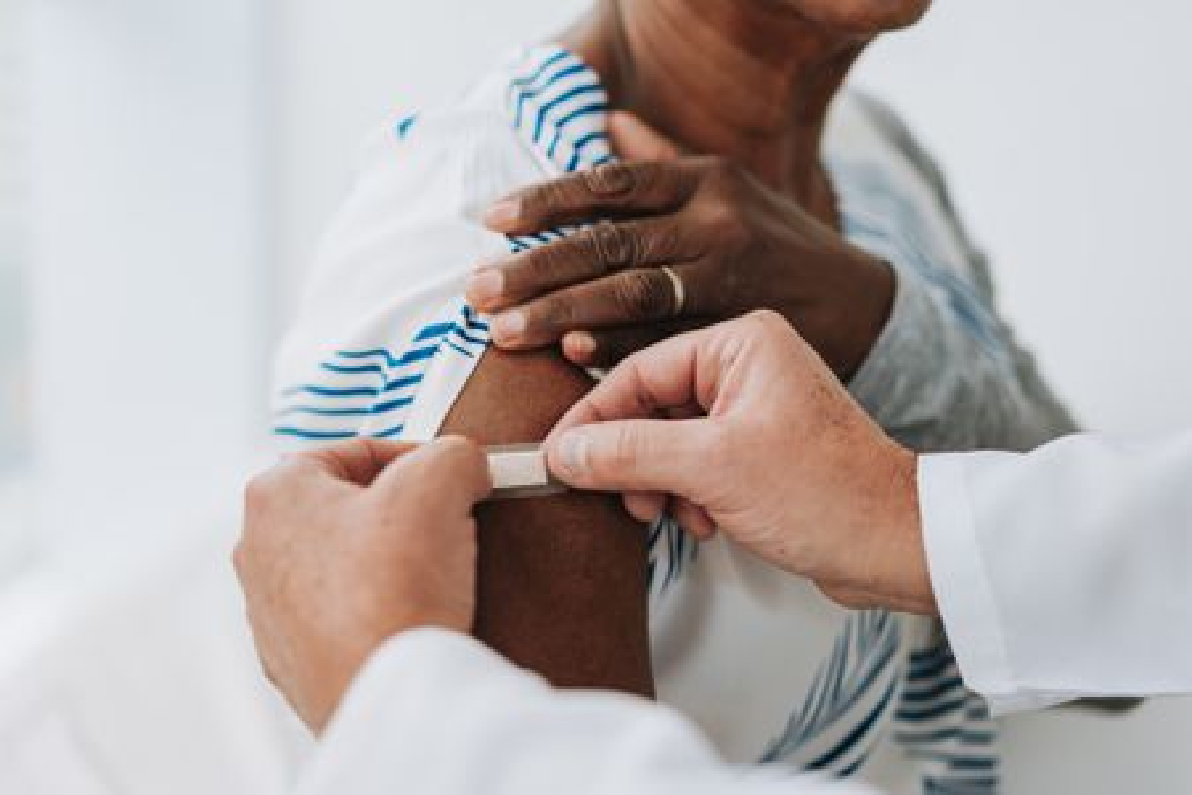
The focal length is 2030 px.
Operator: What distance is the lab coat cuff at pixel (x=962, y=581) from the camera at in centimetres? Tell me briefly.
Robot: About 80.1 centimeters.
Operator: How far off is the lab coat cuff at pixel (x=962, y=581) from the spot at (x=703, y=677) in centimetres? Tell me briefly.
Robot: About 14.9 centimeters apart.
Operator: What's the depth of the spot at (x=703, y=677) in this frame in centimetres? Answer in a sentence.
Robot: It's roughly 90.0 centimeters from the lens.
Operator: camera to the spot at (x=782, y=488) distance pls
I need it in centimetres. Tell me briefly.
Robot: 78.7 centimeters, roughly.
